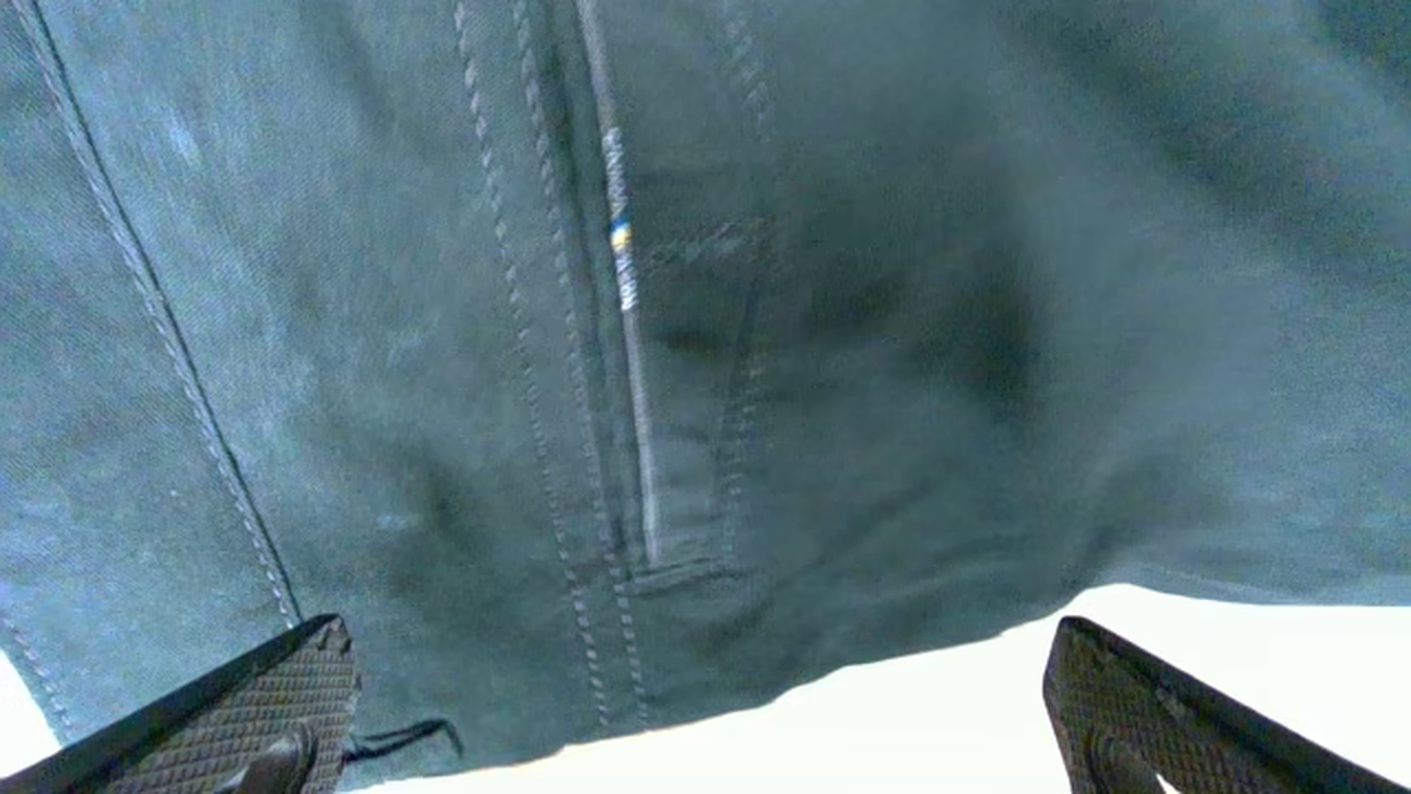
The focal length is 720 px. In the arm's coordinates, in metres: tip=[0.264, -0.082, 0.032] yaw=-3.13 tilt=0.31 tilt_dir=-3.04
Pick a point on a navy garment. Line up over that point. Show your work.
Navy garment: at (653, 345)
Where the gripper would land: (629, 482)
Offset right in the picture ≈ 0.005 m
Offset up in the picture ≈ 0.027 m
Picture right, in the arm's axes = (cos(yaw), sin(yaw)) = (cos(-3.13), sin(-3.13)) = (-1.000, -0.012)
Picture up, in the arm's axes = (-sin(yaw), cos(yaw)) = (0.012, -1.000)
Move = offset right × picture right + offset up × picture up = 0.005 × (-1.000, -0.012) + 0.027 × (0.012, -1.000) = (-0.005, -0.027) m
Goal = tip + move = (0.264, -0.082) + (-0.005, -0.027) = (0.259, -0.109) m
Distance to move = √((-0.005)² + (-0.027)²) = 0.027 m
Lined up before moving (within 0.02 m)? 0.027 ≥ 0.02, so no
